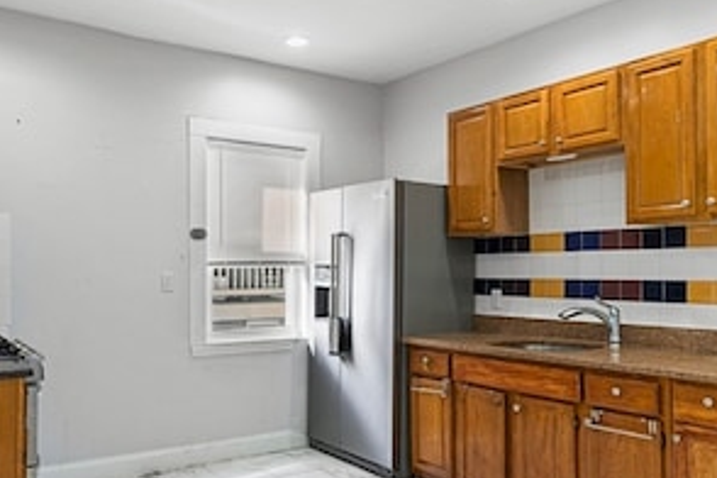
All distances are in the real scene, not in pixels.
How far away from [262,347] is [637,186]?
255 centimetres

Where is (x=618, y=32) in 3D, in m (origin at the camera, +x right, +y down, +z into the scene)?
(1.35, -1.07, 3.84)

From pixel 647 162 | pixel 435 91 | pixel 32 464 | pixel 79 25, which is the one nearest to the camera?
pixel 32 464

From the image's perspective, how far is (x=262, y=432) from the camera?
465 cm

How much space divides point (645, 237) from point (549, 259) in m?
0.61

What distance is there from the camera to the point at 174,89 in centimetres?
442

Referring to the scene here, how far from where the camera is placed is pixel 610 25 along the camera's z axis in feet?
12.7

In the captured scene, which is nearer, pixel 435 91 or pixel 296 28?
pixel 296 28

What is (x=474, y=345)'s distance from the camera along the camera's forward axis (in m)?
3.80

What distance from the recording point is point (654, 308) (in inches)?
144

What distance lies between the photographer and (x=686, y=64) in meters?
3.28

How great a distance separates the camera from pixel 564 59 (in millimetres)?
4124

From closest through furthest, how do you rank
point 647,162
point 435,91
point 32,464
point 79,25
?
1. point 32,464
2. point 647,162
3. point 79,25
4. point 435,91

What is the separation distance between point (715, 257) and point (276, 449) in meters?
2.94

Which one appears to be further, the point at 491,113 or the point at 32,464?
the point at 491,113

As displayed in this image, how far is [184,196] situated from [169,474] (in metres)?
1.75

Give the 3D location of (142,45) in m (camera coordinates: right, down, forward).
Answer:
(-1.36, -1.20, 4.32)

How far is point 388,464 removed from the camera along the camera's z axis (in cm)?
413

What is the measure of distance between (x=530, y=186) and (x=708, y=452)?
2.02 metres

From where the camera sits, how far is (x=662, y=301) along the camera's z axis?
11.9ft

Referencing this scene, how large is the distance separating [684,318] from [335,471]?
2.19 metres

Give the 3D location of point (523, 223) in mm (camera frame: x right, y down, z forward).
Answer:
(987, -82, 4318)

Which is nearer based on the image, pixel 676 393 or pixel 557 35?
pixel 676 393
